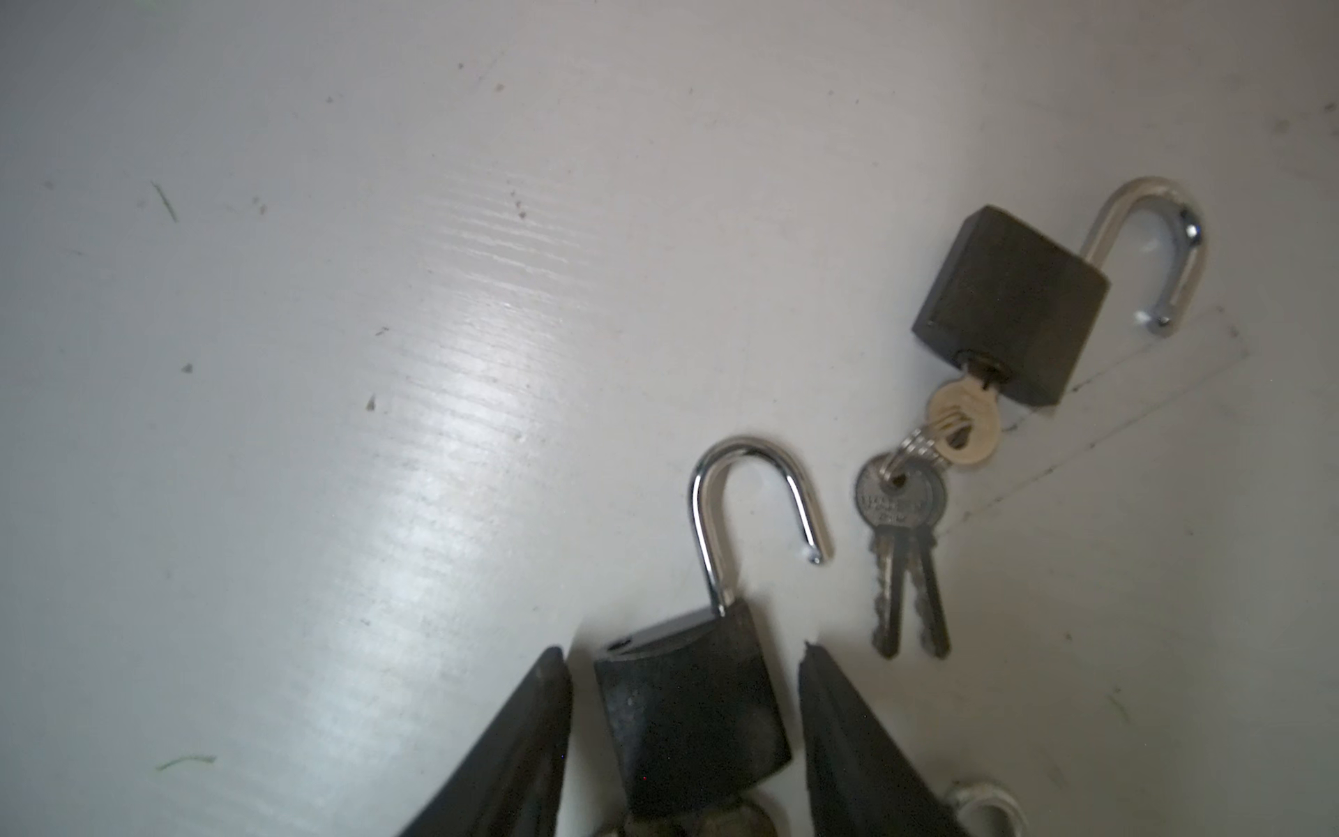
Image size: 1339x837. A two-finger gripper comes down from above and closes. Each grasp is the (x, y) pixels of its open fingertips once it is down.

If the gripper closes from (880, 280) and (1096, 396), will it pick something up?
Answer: Yes

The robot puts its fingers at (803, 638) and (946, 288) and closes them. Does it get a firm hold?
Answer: No

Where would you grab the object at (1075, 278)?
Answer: [[868, 286], [1097, 417]]

